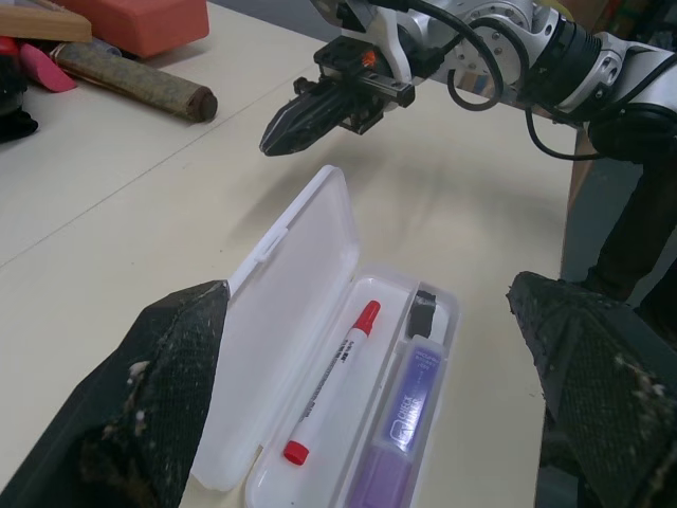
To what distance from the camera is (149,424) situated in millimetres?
61

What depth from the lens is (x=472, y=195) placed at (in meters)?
0.442

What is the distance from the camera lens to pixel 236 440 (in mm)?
236

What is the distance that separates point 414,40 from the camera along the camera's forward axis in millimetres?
308

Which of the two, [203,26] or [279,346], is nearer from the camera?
[279,346]

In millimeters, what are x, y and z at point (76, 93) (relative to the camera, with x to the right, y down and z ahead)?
(-299, -187, 466)

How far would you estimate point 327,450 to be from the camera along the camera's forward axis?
243mm

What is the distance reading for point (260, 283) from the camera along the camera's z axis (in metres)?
0.229

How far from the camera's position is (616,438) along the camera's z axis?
0.065m

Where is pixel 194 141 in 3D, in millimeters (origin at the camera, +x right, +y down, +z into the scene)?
(-155, -124, 442)

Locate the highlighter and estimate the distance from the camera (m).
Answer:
[401,423], 0.247 m

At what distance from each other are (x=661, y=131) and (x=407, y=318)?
0.773 ft

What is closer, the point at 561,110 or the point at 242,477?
the point at 242,477

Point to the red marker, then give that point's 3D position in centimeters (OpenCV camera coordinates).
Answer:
[333, 386], at (-0.4, 8.2, 26.5)

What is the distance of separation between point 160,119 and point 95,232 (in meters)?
0.178

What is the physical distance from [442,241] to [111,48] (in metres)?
0.450

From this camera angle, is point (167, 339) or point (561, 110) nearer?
point (167, 339)

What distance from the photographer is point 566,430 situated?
7.8 cm

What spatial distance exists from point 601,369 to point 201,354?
0.234 ft
